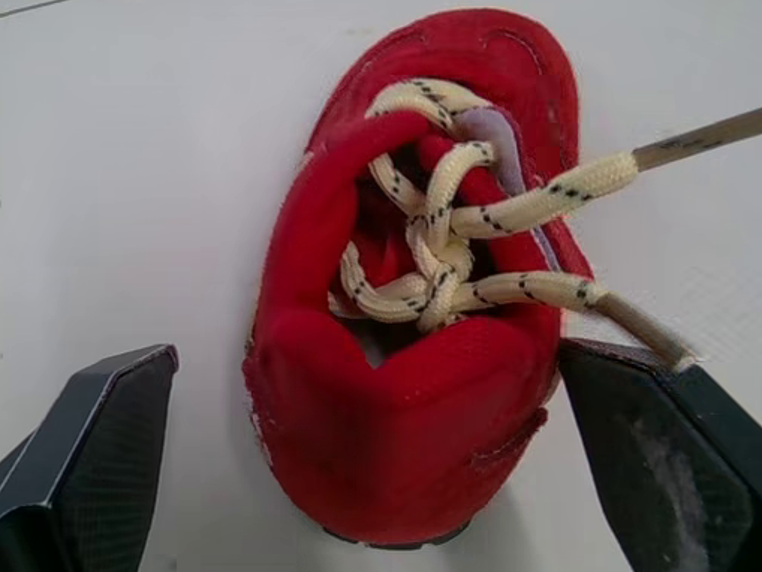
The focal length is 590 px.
Operator: The small red shoe located at column 391, row 446 width?
Robot: 4.9cm
Operator: Work out how far the small red shoe located at column 391, row 446 is from the camera's viewpoint.
Robot: 8.0cm
